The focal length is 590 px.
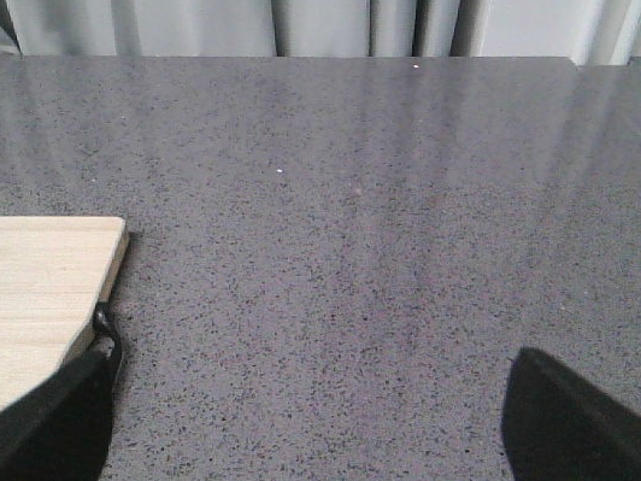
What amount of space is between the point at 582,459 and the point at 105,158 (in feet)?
1.623

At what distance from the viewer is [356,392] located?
335mm

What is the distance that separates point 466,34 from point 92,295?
548 mm

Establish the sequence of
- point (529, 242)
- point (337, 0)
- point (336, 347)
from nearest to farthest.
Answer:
point (336, 347)
point (529, 242)
point (337, 0)

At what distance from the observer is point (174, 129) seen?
22.00 inches

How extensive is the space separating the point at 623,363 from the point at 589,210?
156 mm

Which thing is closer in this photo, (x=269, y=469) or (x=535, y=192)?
(x=269, y=469)

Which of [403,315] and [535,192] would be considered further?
[535,192]

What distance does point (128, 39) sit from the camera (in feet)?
2.273

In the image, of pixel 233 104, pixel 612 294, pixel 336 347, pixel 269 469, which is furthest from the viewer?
pixel 233 104

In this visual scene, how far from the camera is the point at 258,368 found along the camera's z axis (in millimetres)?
346

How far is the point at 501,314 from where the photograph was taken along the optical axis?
0.383m

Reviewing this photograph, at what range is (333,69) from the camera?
672 millimetres

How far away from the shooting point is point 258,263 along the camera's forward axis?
0.416 meters

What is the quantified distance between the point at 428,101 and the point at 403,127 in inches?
2.56

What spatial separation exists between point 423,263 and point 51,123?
1.248ft

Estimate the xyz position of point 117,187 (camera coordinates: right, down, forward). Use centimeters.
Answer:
(-16.6, -4.3, 48.3)

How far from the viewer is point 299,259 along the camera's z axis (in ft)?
1.375

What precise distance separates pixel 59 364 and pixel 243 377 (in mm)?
100

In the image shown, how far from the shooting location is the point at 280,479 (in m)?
0.295

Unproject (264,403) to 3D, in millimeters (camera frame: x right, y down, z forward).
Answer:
(-31, 90, 328)

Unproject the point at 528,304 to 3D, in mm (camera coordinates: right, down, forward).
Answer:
(137, 42, 391)
